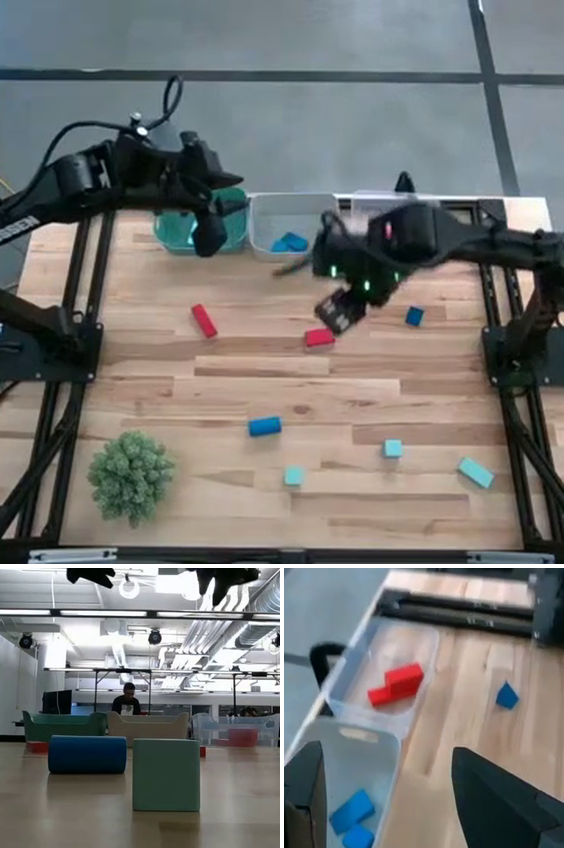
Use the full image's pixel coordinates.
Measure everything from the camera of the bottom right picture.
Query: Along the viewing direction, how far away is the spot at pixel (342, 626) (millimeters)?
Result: I'd estimate 2040 mm.
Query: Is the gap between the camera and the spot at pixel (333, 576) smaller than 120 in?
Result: Yep
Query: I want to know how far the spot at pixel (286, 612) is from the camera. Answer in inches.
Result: Roughly 83.9 in.
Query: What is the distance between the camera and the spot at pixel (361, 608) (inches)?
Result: The camera is 84.9 in from the spot at pixel (361, 608).
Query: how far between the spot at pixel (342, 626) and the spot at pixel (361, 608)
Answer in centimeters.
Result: Estimated: 21.1 cm.
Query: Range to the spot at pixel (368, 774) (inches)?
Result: I'd say 19.4 in.
